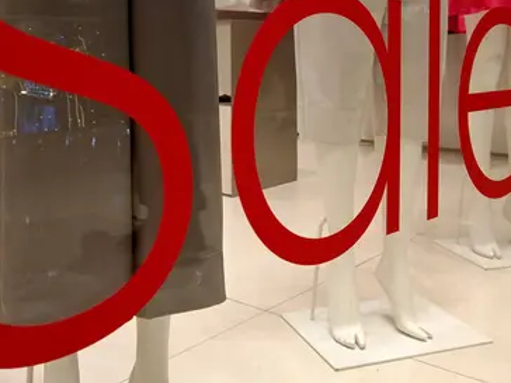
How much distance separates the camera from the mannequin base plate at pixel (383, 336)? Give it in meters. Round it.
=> 2.27 meters
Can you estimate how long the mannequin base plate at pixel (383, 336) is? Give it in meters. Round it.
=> 0.41 meters
